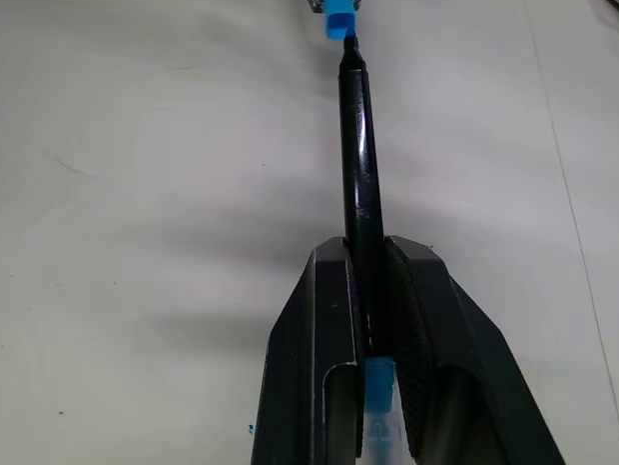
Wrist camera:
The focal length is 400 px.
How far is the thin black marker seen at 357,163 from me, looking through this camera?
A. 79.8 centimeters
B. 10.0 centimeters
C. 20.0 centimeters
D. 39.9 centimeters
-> B
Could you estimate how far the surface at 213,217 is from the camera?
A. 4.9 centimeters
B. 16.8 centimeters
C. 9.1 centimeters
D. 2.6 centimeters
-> B
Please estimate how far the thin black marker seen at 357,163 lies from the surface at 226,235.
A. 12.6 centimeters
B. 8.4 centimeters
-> B
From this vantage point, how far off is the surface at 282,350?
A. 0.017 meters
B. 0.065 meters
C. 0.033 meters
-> B
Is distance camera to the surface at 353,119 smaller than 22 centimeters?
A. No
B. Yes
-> B
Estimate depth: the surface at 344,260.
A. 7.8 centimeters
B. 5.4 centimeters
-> A
